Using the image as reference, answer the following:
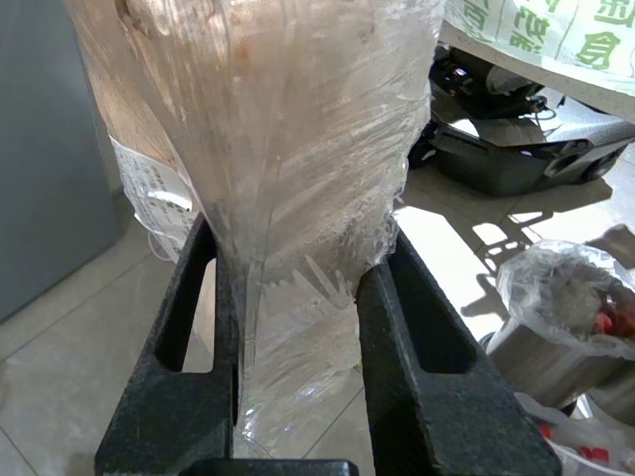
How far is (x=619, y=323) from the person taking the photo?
39.82 inches

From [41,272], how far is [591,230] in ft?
4.534

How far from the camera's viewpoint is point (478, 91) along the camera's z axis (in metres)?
1.424

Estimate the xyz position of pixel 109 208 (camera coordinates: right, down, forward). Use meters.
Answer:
(-0.473, -0.070, 1.129)

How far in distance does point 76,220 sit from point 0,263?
0.570 feet

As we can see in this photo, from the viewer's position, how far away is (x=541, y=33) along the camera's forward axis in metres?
0.369

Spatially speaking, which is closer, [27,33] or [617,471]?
[27,33]

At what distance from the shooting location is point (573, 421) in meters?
1.081

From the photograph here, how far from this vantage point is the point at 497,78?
132.4cm

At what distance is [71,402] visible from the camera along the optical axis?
3.228 ft

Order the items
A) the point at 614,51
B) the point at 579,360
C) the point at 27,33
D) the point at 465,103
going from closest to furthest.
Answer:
the point at 614,51
the point at 27,33
the point at 579,360
the point at 465,103

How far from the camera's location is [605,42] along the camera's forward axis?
36.2 centimetres

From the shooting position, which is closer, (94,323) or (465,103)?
(94,323)

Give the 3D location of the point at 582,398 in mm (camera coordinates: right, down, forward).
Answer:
(543, 331, 1163)

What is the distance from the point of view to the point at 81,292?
44.83 inches

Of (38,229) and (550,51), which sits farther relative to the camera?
(38,229)

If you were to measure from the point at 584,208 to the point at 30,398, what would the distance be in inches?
57.73

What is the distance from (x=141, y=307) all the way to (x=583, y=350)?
858 millimetres

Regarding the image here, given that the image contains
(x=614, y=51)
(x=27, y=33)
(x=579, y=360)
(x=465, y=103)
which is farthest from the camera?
(x=465, y=103)

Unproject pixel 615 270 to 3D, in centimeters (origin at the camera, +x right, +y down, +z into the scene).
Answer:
(53.5, 5.7, 102.2)

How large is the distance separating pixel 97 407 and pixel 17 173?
47.7 centimetres

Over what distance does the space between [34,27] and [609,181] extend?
1.545 m

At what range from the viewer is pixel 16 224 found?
93.6 cm
